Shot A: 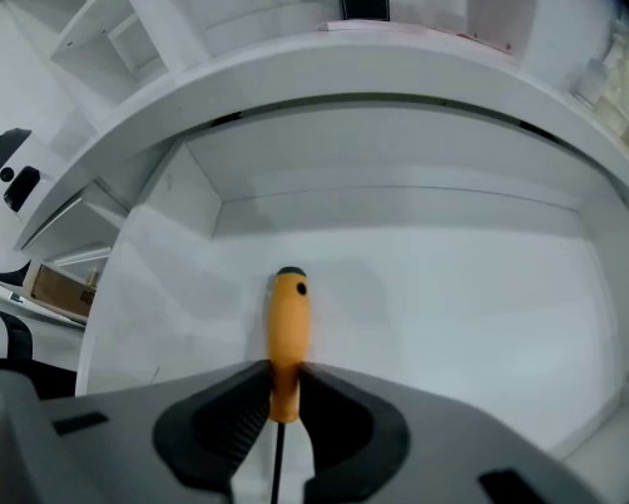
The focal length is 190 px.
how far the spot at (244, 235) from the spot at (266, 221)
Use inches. 1.0 inches
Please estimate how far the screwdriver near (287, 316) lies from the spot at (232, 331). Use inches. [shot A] 2.3 inches
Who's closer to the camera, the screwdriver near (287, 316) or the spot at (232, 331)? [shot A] the screwdriver near (287, 316)
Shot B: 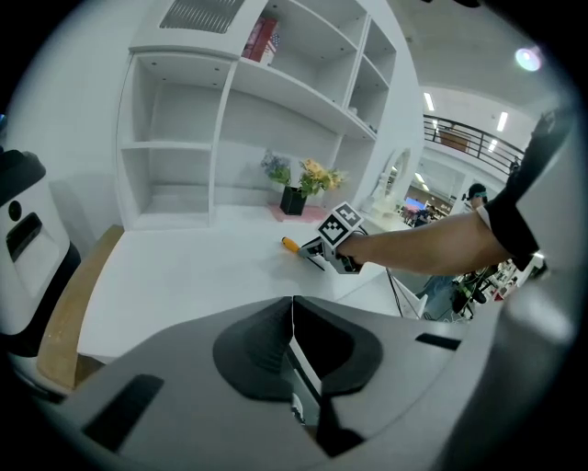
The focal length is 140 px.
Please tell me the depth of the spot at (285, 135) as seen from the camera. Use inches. 24.0 inches
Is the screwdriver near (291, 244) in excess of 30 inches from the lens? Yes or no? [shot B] no
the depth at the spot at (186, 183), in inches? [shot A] 5.6 inches
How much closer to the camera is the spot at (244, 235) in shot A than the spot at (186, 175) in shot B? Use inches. 12.1 inches
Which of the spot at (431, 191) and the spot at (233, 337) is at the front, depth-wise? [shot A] the spot at (233, 337)
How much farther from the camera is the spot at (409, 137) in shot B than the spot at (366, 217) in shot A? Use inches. 37.8 inches
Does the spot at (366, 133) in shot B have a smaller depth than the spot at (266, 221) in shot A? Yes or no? no
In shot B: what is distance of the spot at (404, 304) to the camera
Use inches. 19.3 inches
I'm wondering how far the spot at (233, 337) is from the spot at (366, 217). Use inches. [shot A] 6.1 inches
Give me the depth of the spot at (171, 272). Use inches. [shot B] 9.6 inches
